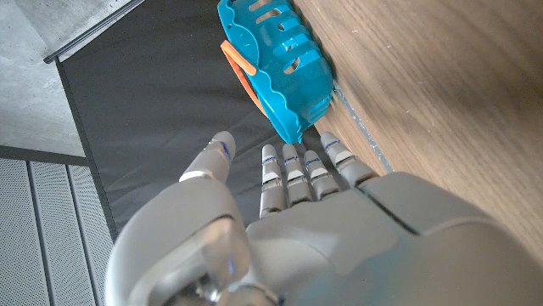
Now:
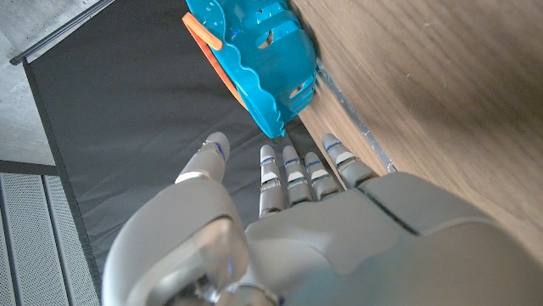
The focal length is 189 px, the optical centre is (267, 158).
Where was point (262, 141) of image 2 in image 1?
[276, 143]
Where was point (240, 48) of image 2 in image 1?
[270, 74]
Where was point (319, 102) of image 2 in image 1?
[333, 114]
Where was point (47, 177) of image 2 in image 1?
[71, 167]
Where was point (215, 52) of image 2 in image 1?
[250, 76]
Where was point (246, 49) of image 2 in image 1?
[275, 74]
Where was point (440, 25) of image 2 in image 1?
[429, 86]
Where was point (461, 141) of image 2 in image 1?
[445, 164]
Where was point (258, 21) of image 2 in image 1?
[286, 50]
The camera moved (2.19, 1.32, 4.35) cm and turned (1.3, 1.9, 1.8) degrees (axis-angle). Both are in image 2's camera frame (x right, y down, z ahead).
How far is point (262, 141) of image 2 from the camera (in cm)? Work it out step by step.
Match in image 1: (276, 143)
Lens distortion: small
Without the rotation = (276, 143) rotated by (-1.3, -1.9, -1.8) degrees = (269, 147)
Shift in x = 269 - 262 = 7 px, too small to triangulate
Estimated depth ≈ 54.8 cm
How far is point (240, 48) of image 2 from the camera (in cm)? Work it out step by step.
Match in image 1: (270, 74)
Lens distortion: small, but non-square pixels can throw off triangulation
Estimated depth ≈ 19.7 cm
